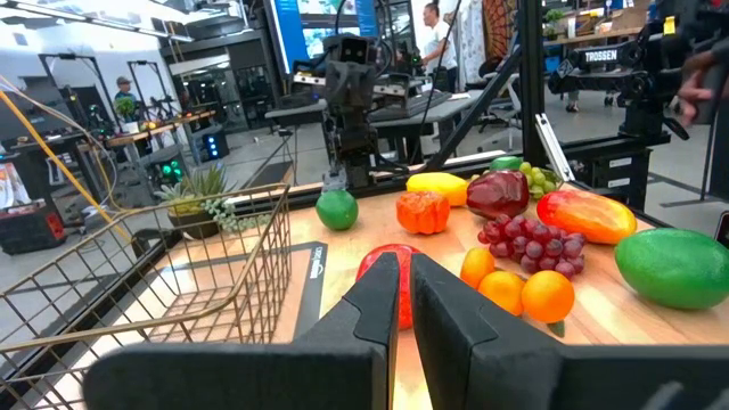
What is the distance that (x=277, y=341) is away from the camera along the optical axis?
0.366 m

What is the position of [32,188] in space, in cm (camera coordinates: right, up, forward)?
(-323.8, 19.1, 352.6)

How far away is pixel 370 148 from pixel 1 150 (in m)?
4.470

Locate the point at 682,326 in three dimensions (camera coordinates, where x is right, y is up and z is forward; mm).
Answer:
(254, -95, 293)

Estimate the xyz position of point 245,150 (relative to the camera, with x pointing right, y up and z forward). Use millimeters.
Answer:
(-1555, 732, 4698)

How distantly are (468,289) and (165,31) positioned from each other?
567.5 centimetres

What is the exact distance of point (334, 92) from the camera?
0.530 metres

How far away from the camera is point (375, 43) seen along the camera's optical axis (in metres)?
0.595

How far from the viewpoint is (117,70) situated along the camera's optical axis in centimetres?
454.0

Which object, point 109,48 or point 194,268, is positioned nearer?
point 194,268

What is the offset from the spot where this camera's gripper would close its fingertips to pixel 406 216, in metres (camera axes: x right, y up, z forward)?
(0.046, 0.006, 0.428)

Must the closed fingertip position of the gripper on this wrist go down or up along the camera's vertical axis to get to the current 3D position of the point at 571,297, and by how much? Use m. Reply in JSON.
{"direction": "down", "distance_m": 0.057}

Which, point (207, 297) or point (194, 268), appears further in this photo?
point (194, 268)

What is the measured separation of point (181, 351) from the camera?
35 mm

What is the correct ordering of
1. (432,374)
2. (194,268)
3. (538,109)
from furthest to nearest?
(538,109), (194,268), (432,374)

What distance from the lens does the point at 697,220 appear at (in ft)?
6.717

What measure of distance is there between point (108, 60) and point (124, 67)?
0.176 m

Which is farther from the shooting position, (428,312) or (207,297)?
(207,297)

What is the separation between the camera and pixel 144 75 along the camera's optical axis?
15.189ft

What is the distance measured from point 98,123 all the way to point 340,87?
4684mm

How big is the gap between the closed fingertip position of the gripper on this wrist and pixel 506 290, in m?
0.257

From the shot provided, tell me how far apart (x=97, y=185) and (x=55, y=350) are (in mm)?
4435

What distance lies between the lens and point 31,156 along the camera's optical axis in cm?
352.5

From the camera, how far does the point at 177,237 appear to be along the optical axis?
2.256ft

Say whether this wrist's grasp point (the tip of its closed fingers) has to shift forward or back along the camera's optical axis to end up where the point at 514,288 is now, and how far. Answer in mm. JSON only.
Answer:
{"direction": "forward", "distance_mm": 222}

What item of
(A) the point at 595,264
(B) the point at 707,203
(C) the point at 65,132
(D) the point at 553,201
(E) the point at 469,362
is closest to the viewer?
(E) the point at 469,362

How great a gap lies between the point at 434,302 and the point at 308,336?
0.095 ft
